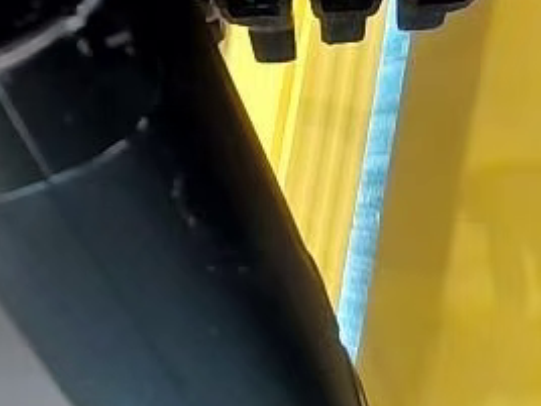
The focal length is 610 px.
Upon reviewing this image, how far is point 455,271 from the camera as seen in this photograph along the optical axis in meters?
0.70

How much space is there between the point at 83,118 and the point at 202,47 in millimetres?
15

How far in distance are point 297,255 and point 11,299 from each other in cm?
3.1

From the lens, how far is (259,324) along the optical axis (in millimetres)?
68

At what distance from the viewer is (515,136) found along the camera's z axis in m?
0.64

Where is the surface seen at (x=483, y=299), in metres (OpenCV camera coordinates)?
(0.229, 0.103, 0.648)

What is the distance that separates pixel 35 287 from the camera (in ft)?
0.20

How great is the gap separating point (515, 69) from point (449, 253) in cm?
21.9

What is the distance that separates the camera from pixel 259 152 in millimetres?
68

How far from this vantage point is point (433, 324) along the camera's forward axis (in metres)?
0.72

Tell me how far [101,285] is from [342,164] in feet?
0.85

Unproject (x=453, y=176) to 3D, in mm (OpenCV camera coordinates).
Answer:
(219, -33, 725)

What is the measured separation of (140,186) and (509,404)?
622 mm

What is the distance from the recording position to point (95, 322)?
6.4cm

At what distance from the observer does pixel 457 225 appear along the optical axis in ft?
2.31

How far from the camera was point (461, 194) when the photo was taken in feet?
2.31

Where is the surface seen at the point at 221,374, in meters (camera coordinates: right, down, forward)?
(-0.006, 0.019, 0.068)
